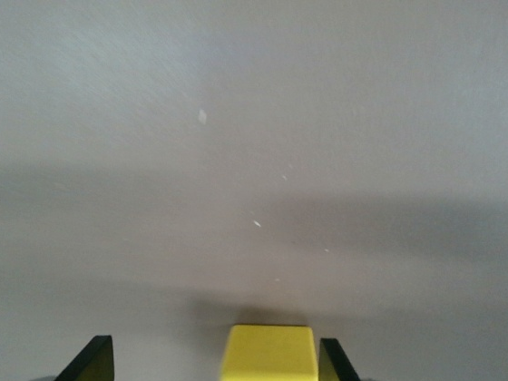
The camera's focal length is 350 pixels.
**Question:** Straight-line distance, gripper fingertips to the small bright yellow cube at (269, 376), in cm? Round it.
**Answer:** 3 cm

